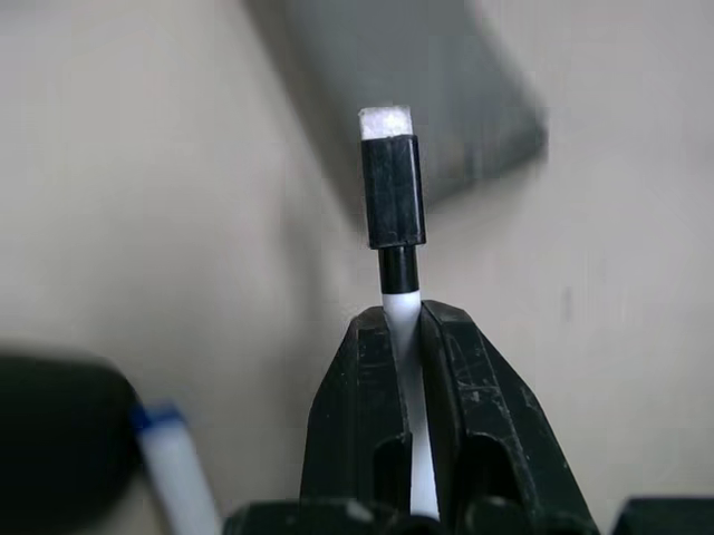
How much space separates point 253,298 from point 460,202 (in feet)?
0.259

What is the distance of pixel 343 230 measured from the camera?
0.511 feet

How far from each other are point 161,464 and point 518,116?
16.3 centimetres

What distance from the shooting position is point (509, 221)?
150 mm

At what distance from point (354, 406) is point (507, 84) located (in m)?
0.133

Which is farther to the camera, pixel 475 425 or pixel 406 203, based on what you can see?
pixel 406 203

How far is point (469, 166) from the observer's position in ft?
0.495

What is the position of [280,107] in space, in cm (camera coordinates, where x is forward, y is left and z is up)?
(16.5, 2.9, 6.1)

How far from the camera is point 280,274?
15.4 centimetres

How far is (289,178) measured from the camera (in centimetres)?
16.1

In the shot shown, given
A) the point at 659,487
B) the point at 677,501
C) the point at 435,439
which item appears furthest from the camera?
the point at 659,487

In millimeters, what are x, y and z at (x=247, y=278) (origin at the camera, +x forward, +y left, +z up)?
(154, 39, -3)

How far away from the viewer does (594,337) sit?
0.142 m

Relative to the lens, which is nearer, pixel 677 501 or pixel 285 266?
pixel 677 501

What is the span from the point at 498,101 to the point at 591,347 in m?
0.088

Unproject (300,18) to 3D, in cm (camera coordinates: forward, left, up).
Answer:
(16.4, 2.2, 9.5)

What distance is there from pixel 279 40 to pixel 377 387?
0.488 ft

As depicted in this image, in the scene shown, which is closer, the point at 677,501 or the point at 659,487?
the point at 677,501

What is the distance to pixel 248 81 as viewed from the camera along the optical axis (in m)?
0.168

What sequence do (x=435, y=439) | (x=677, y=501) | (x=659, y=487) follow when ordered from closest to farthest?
1. (x=677, y=501)
2. (x=435, y=439)
3. (x=659, y=487)

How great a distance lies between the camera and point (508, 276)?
0.487 ft

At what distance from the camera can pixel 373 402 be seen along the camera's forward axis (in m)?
0.066

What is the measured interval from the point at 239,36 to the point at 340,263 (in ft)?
0.329
